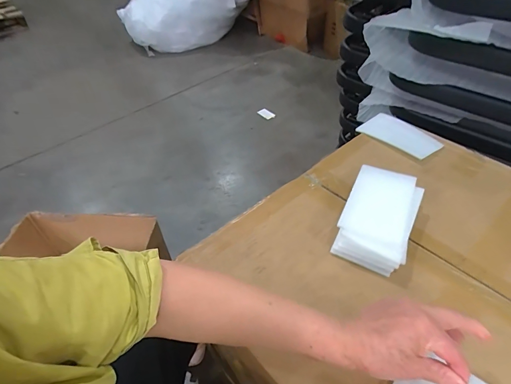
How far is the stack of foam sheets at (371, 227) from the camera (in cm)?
44.9
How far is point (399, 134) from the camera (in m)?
0.624
